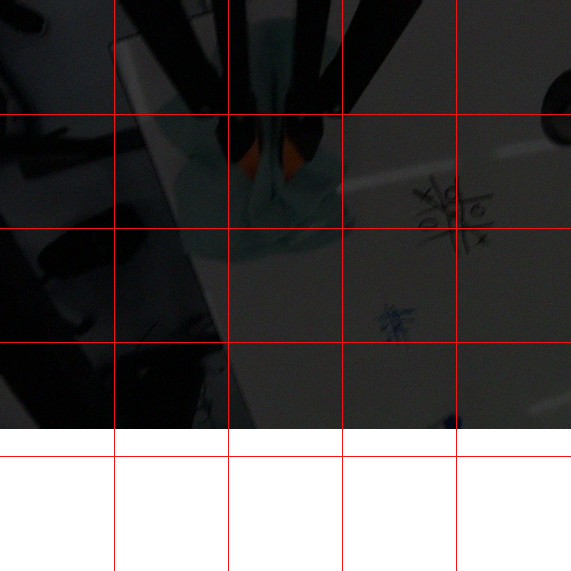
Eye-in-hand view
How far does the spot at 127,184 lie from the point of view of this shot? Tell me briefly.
The spot at 127,184 sits 1.023 metres from the camera.
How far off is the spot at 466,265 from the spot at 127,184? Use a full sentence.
The direct distance between the spot at 127,184 and the spot at 466,265 works out to 1.234 metres.
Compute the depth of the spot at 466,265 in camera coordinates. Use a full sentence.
The distance from the camera to the spot at 466,265 is 0.322 metres.
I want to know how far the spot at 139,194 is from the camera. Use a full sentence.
The spot at 139,194 appears at a camera distance of 1.038 metres.
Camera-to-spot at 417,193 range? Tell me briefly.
The depth at the spot at 417,193 is 0.289 metres.
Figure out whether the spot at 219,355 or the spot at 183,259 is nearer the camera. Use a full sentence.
Out of the spot at 183,259 and the spot at 219,355, closest to the camera is the spot at 183,259.
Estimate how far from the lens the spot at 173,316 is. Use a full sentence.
As far as I can tell, the spot at 173,316 is 1.223 metres from the camera.
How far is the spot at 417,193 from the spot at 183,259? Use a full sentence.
From the spot at 417,193 to the spot at 183,259 it is 1.116 metres.
